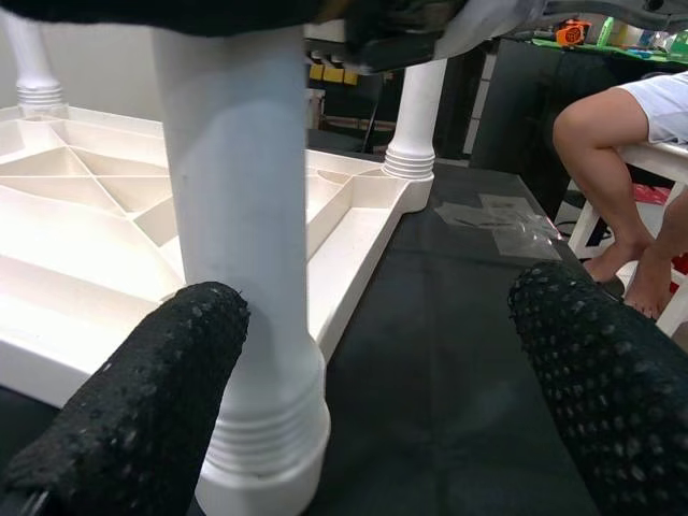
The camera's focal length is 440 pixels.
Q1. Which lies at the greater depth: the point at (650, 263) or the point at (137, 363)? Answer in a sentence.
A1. That's the point at (650, 263).

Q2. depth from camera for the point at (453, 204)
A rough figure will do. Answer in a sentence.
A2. Its depth is about 20 inches.

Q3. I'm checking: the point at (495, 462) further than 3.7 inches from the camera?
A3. yes

